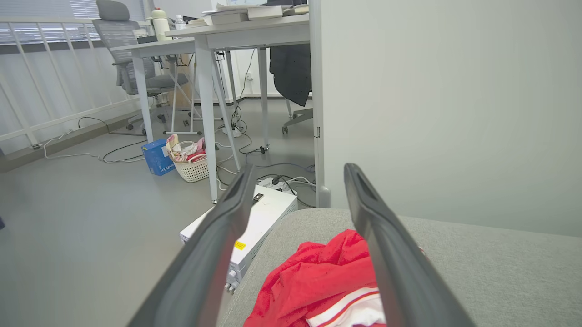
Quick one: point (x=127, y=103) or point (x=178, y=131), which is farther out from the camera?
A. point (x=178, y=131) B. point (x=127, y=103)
B.
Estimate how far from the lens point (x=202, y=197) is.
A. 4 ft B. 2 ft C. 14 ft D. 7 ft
A.
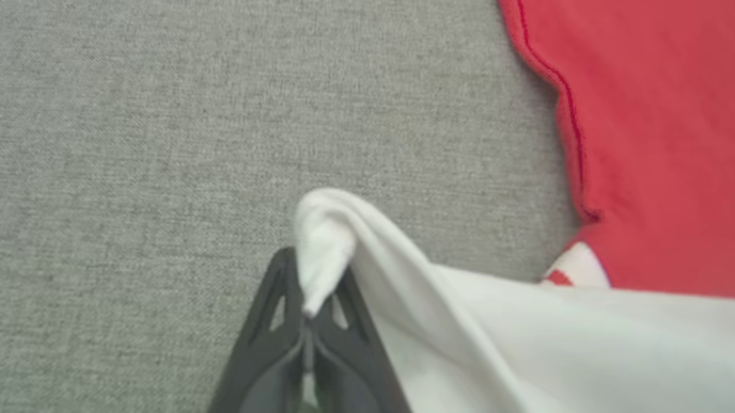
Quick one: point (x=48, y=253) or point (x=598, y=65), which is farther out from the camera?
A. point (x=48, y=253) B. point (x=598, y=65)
B.
